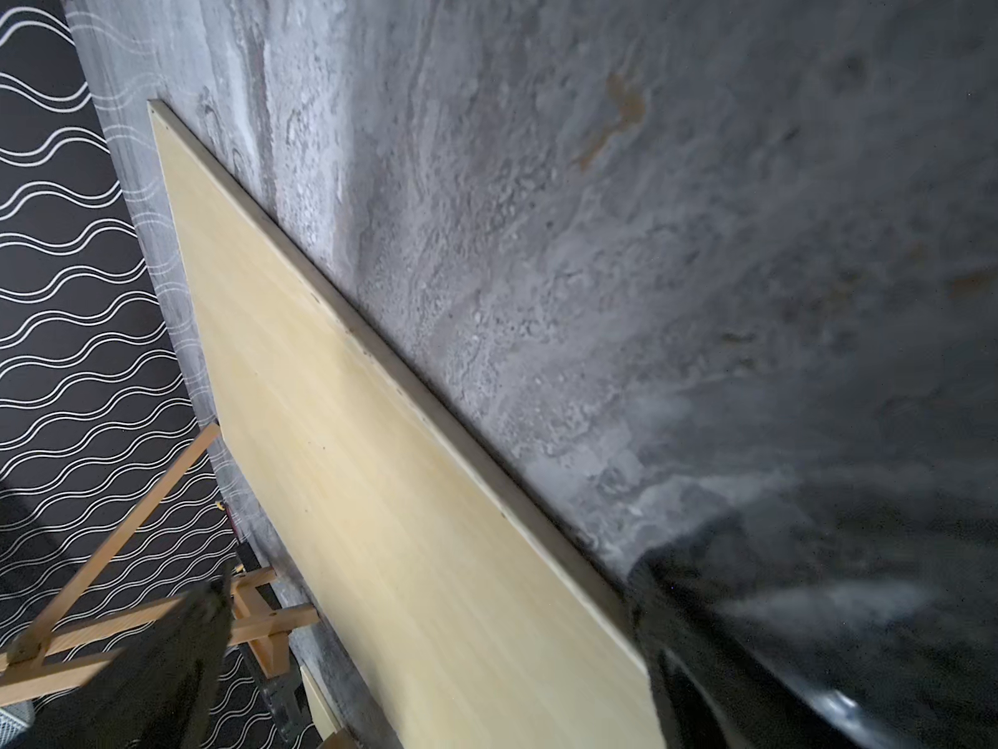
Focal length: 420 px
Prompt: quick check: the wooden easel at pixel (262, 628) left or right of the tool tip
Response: Left

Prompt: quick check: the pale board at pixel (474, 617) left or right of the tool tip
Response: Right

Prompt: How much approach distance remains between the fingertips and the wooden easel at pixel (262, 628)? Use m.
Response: 0.170 metres

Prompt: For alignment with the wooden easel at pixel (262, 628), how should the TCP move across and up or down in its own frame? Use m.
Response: Left: 0.155 metres; down: 0.268 metres

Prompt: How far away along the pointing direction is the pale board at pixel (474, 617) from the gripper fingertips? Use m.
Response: 0.033 metres

